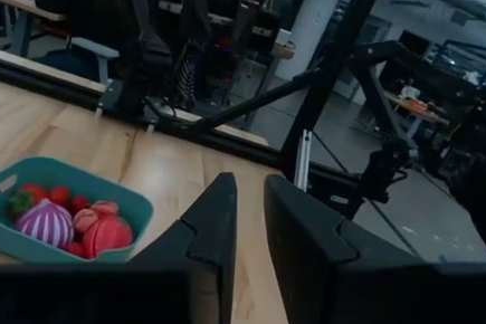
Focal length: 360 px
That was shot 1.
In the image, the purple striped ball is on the left.
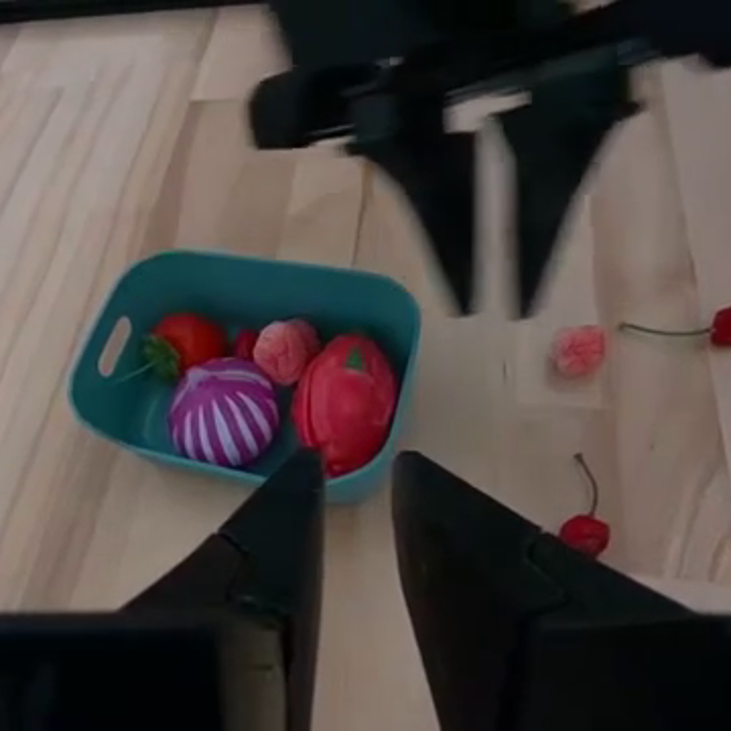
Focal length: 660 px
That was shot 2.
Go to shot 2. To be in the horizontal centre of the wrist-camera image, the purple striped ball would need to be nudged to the right.
